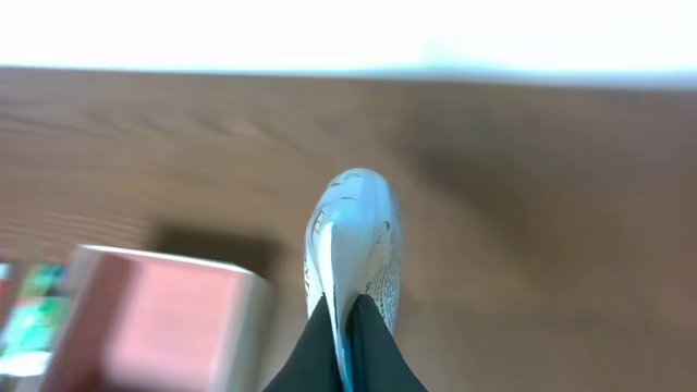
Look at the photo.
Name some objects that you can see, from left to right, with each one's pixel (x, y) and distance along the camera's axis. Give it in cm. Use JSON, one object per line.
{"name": "green packet", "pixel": [33, 327], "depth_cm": 43.3}
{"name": "pink box", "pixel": [138, 320], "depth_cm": 45.2}

